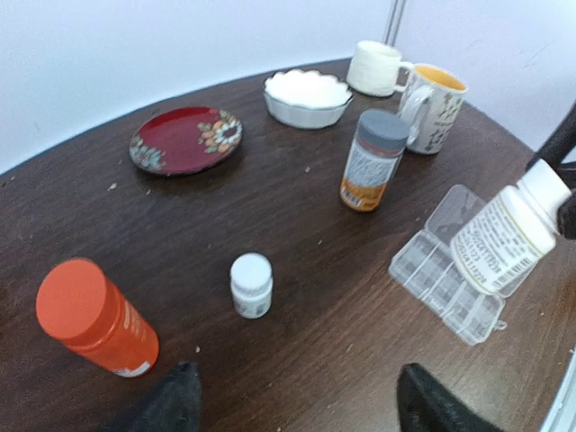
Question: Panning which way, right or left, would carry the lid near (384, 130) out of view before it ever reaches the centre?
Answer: left

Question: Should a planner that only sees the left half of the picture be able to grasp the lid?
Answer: no

